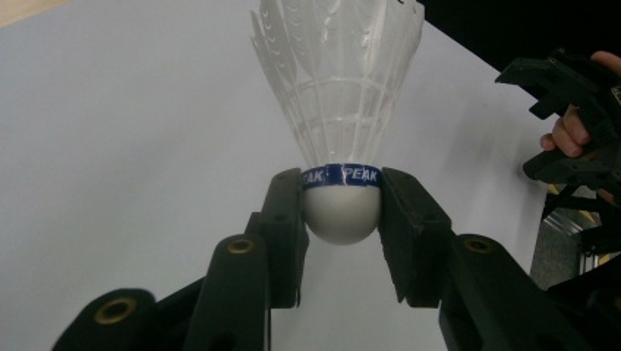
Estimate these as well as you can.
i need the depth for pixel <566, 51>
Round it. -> 29 cm
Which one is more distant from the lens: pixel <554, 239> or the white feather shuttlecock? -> pixel <554, 239>
